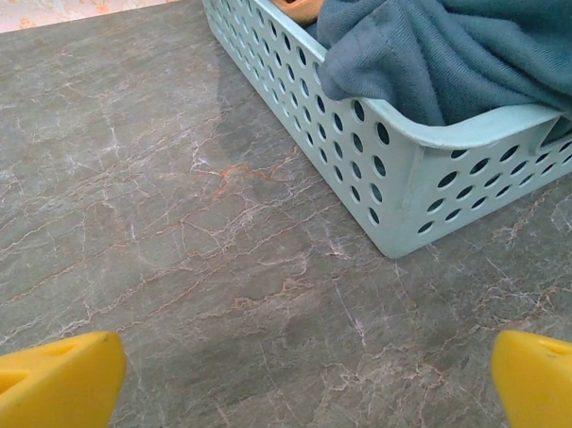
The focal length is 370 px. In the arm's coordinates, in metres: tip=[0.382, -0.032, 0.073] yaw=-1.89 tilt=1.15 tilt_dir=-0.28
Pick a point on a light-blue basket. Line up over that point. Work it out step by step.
Light-blue basket: pixel (397, 166)
Where the gripper would land: (318, 402)
Gap right in the picture ≈ 0.031 m
Gap up in the picture ≈ 0.060 m
Picture right, in the arm's axes = (cos(yaw), sin(yaw)) = (cos(-1.89), sin(-1.89)) = (-0.314, -0.949)
Picture up, in the arm's axes = (-sin(yaw), cos(yaw)) = (0.949, -0.314)
Move = gap right * picture right + gap up * picture up = 0.031 * (-0.314, -0.949) + 0.060 * (0.949, -0.314) = (0.047, -0.048) m
Goal = tip + move = (0.382, -0.032) + (0.047, -0.048) = (0.429, -0.080) m
Distance to move = sqrt(0.047^2 + (-0.048)^2) = 0.067 m
Lined up already (within 0.02 m)? 0.067 >= 0.02, so no
